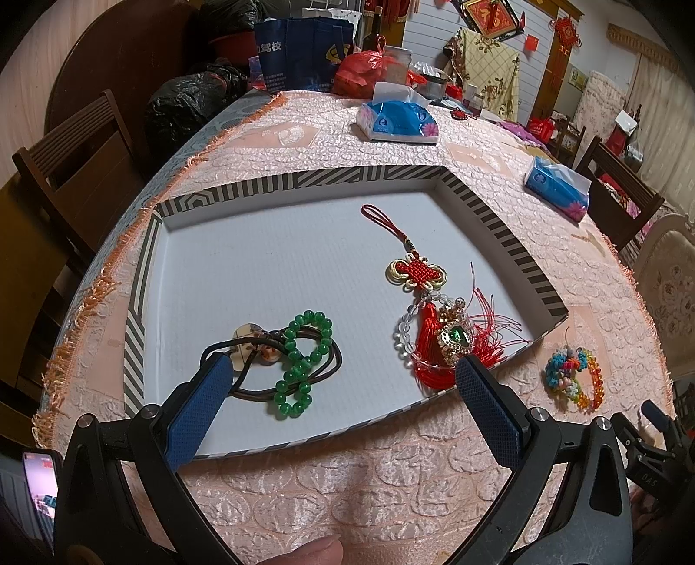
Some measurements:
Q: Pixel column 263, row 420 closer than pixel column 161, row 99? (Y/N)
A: Y.
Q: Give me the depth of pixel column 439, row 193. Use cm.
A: ~30.2 cm.
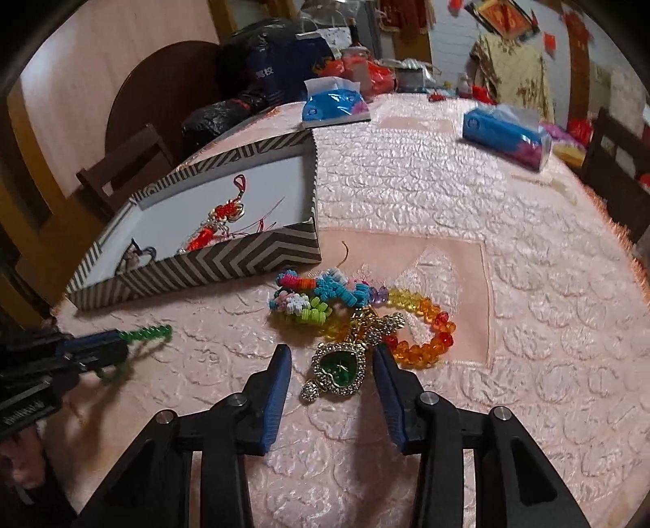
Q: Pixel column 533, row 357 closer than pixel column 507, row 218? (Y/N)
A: Y.
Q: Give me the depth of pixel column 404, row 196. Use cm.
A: ~21.3 cm.
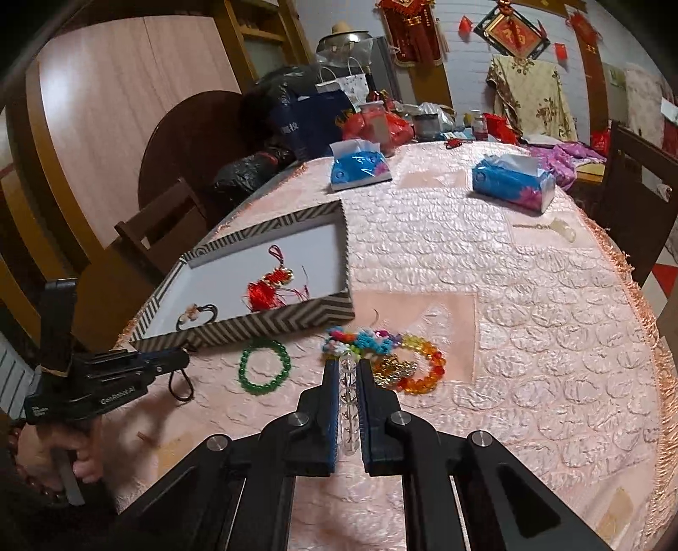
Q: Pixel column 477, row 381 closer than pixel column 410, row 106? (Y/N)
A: Y.
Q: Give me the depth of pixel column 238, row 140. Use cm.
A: ~121.3 cm.
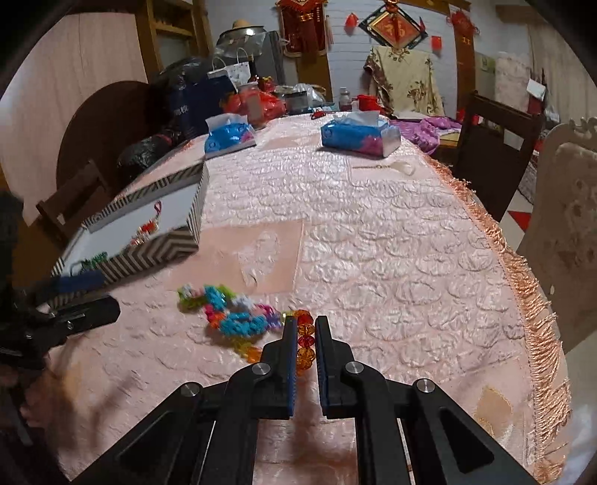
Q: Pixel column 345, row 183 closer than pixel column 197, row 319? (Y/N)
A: N.
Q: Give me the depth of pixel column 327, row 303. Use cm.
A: ~17.0 cm.
